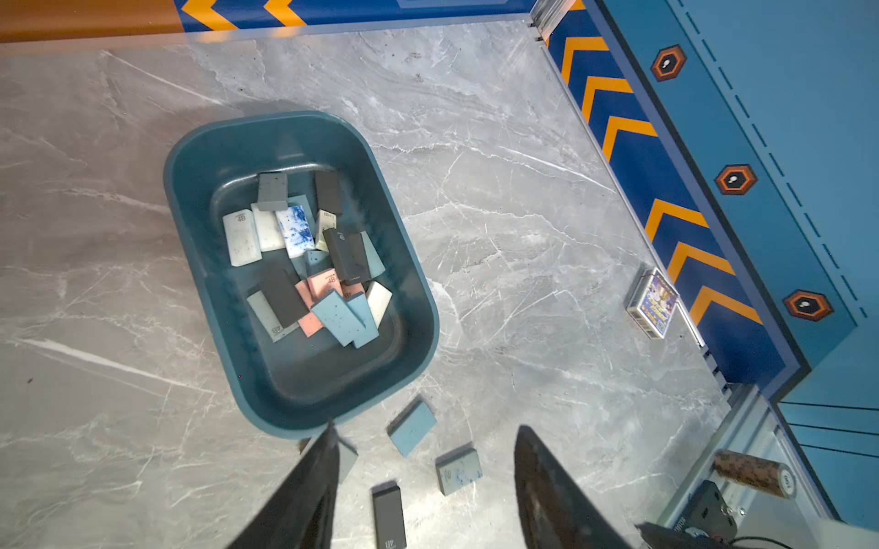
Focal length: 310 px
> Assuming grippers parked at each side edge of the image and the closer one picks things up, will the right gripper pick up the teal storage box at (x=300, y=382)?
no
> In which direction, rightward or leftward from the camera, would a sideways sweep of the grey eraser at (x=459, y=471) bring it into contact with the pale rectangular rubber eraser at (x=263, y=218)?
leftward
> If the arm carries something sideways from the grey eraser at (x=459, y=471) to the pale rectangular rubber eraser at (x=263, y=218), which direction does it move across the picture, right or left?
left
